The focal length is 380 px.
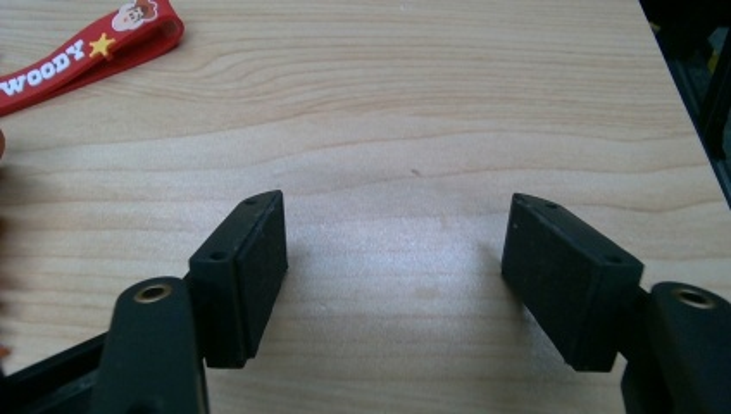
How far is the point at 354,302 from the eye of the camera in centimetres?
10.3

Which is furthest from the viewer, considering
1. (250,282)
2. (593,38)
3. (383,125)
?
(593,38)

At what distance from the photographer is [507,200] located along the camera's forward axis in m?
0.119

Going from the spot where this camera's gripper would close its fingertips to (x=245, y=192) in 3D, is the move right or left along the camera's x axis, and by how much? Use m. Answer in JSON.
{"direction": "left", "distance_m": 0.046}

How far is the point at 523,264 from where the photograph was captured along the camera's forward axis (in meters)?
0.084

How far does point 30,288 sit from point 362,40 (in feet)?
0.453

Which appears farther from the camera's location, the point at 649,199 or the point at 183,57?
the point at 183,57

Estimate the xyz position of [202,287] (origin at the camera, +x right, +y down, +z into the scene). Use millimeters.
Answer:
(-28, 14, 65)

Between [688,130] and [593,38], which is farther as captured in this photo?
[593,38]

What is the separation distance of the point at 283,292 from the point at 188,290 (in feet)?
0.136

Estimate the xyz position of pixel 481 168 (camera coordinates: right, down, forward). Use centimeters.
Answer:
(3.9, -1.3, 12.4)

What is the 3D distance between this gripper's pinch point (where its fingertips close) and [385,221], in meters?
0.004

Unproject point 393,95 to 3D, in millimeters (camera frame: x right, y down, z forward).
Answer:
(11, -41, 138)

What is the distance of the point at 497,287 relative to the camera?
10.6 cm

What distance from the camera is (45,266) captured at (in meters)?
0.106

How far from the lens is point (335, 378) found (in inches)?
3.71

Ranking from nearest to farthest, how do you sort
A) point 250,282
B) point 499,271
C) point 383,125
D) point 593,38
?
point 250,282 < point 499,271 < point 383,125 < point 593,38

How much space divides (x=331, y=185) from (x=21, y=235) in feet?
0.306

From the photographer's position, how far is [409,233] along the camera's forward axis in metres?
0.113

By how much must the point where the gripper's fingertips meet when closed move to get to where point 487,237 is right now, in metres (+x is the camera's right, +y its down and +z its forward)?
(0.028, 0.003, 0.000)

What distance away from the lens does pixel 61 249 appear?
0.109 meters

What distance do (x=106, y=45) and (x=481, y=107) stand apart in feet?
0.452

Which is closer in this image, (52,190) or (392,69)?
(52,190)

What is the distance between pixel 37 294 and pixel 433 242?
0.112 meters

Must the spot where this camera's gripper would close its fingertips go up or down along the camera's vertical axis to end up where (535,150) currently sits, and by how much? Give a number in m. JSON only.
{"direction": "up", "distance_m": 0.026}

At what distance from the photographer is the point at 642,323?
62 millimetres
